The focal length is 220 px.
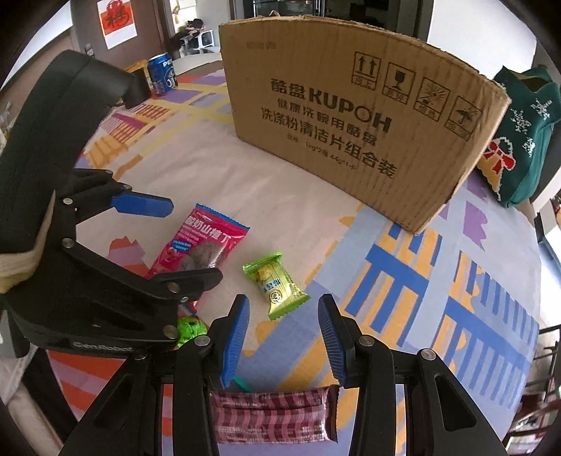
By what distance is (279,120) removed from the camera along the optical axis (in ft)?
0.57

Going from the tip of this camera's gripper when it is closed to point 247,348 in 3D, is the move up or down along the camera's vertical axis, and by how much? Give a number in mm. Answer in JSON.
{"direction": "down", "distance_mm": 36}

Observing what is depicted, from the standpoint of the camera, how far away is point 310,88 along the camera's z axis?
0.415 ft

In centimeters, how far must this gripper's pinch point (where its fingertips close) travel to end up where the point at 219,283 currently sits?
4.9

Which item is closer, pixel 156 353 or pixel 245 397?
pixel 156 353

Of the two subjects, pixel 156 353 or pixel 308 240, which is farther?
pixel 308 240

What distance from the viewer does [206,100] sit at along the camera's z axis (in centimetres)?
32.0

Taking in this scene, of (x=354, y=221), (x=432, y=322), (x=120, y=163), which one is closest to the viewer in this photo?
(x=432, y=322)

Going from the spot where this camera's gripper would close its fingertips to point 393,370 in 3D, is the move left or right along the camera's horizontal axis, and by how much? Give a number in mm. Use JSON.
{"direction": "right", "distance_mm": 37}

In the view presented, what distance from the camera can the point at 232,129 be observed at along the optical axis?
25.6 cm

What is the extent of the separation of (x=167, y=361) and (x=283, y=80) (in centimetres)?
19.1

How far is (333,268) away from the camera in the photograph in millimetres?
160

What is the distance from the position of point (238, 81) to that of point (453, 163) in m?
0.19

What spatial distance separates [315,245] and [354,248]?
3.2cm

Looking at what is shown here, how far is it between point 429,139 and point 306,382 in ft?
0.56

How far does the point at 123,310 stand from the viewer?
6.9 centimetres

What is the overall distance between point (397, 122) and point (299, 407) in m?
0.18

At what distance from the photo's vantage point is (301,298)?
139mm

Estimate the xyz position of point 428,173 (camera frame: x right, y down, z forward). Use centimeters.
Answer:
(9.7, -4.6, 11.6)

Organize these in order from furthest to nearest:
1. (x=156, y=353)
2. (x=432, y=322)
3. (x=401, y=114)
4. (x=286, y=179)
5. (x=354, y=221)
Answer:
(x=286, y=179)
(x=354, y=221)
(x=432, y=322)
(x=401, y=114)
(x=156, y=353)

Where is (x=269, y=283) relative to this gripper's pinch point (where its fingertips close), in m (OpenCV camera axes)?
(-0.010, -0.009, 0.010)

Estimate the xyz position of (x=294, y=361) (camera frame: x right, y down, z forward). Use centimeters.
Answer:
(0.7, 7.9, 12.8)

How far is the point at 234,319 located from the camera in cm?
9.3

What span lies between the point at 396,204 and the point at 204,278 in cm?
15.4

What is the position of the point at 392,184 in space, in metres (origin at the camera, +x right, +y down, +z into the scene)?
(0.083, -0.044, 0.147)

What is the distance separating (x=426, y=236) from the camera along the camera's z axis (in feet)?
0.56

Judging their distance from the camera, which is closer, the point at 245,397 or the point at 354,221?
the point at 245,397
